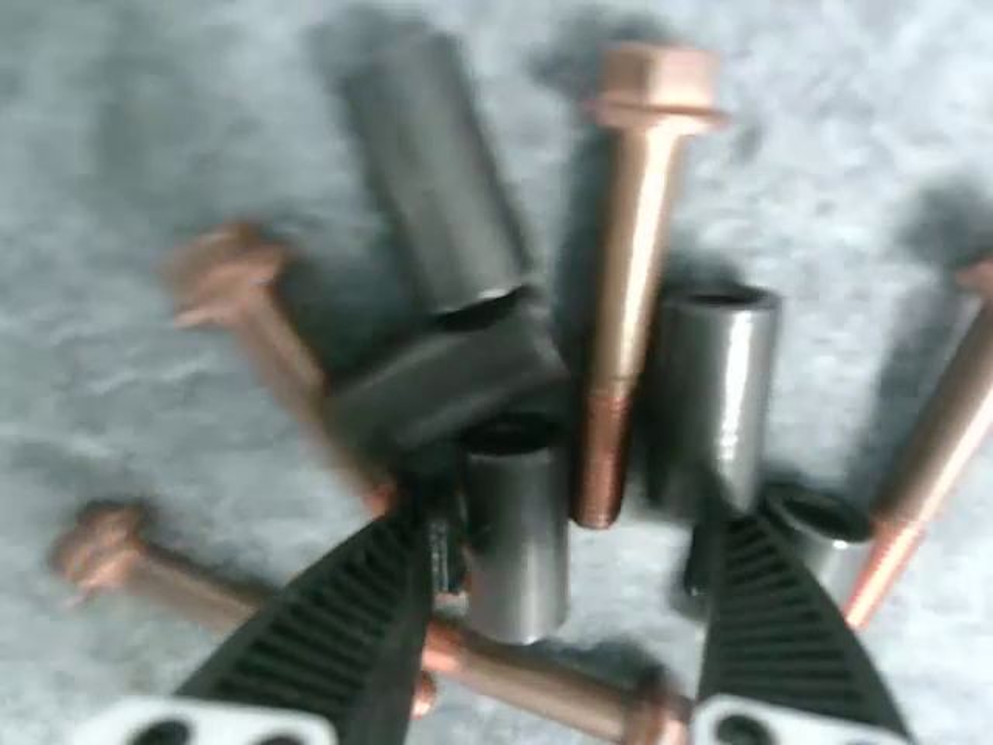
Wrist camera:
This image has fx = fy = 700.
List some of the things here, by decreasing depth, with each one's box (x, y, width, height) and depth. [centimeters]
copper flange bolt: [51, 506, 638, 239], 12.5 cm
dark metal sleeve: [760, 484, 114, 121], 11.2 cm
copper flange bolt: [846, 259, 147, 368], 11.0 cm
dark metal sleeve: [462, 414, 107, 230], 10.7 cm
dark metal sleeve: [329, 298, 237, 155], 10.6 cm
copper flange bolt: [164, 222, 232, 293], 10.4 cm
dark metal sleeve: [645, 286, 135, 236], 10.0 cm
dark metal sleeve: [343, 33, 191, 282], 9.7 cm
copper flange bolt: [573, 43, 150, 486], 8.7 cm

